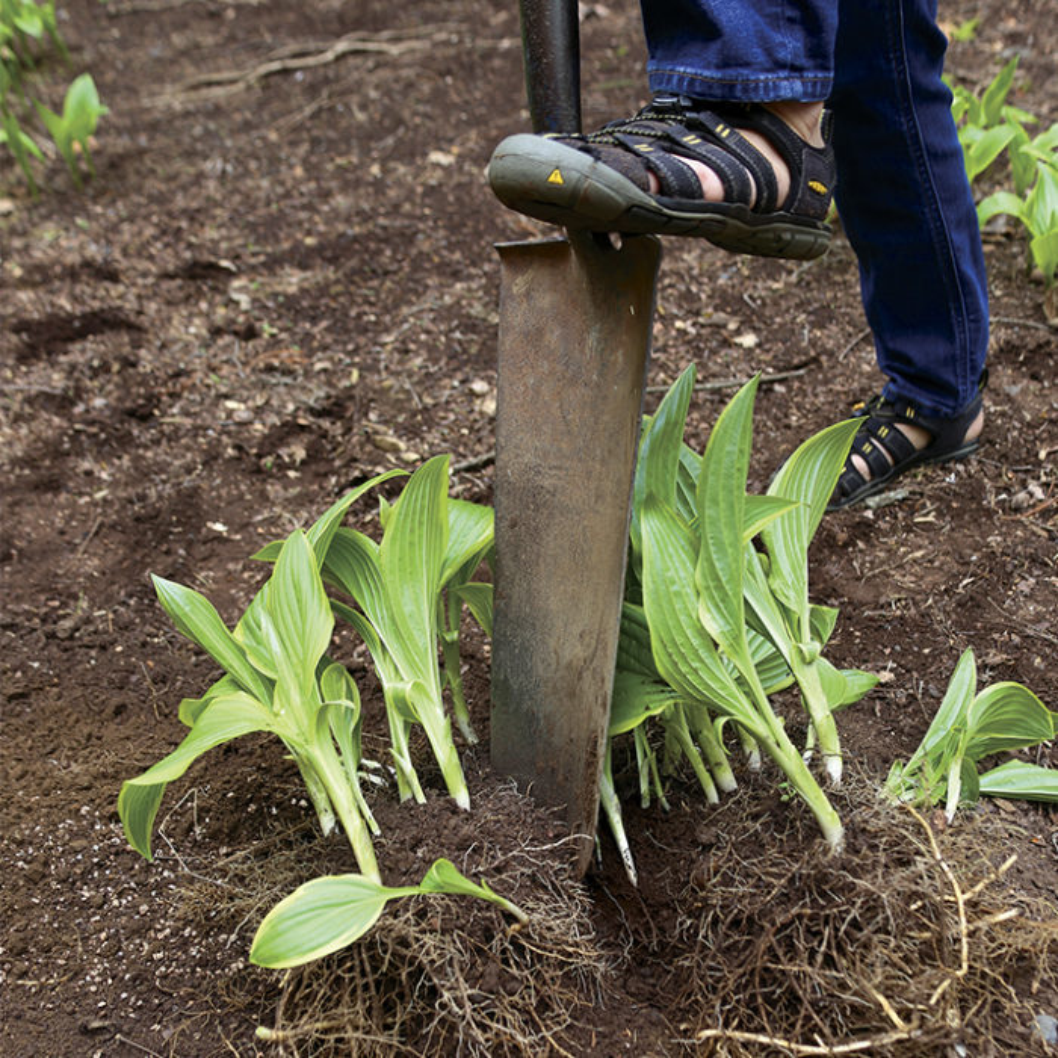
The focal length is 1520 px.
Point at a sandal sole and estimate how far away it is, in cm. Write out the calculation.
Pixel: (634, 209)
Edge pixels: (488, 167), (824, 251)
Size in pixels = sqrt((824 - 488)^2 + (251 - 167)^2) = 346 px
Actual size ≈ 23.2 cm
Depth = focal length * actual size / size in pixels = 1520 * 23.2 / 346 = 101.9 cm
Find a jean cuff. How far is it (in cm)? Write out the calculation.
Pixel: (739, 85)
Edge pixels: (649, 80), (829, 89)
Size in pixels = sqrt((829 - 649)^2 + (89 - 80)^2) = 180 px
Actual size ≈ 13.5 cm
Depth = focal length * actual size / size in pixels = 1520 * 13.5 / 180 = 114.0 cm
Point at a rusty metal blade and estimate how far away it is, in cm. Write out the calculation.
Pixel: (564, 505)
Edge pixels: (578, 233), (578, 863)
Size in pixels = 863 - 233 = 630 px
Actual size ≈ 47.1 cm
Depth = focal length * actual size / size in pixels = 1520 * 47.1 / 630 = 113.6 cm
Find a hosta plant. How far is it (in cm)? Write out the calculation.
Pixel: (726, 603)
Edge pixels: (689, 372), (730, 785)
Size in pixels = sqrt((730 - 689)^2 + (785 - 372)^2) = 415 px
Actual size ≈ 31.3 cm
Depth = focal length * actual size / size in pixels = 1520 * 31.3 / 415 = 114.6 cm
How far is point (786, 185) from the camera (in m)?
1.162
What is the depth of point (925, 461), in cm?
165.2
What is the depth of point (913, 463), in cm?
164.3
